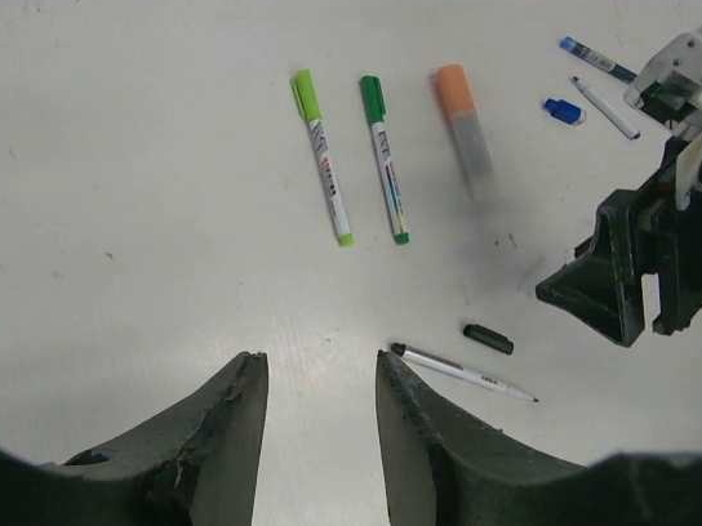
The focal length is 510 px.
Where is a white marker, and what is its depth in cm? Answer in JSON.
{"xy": [586, 89], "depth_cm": 48.1}
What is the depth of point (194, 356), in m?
0.344
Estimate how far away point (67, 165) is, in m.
0.339
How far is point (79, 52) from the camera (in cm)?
35.2
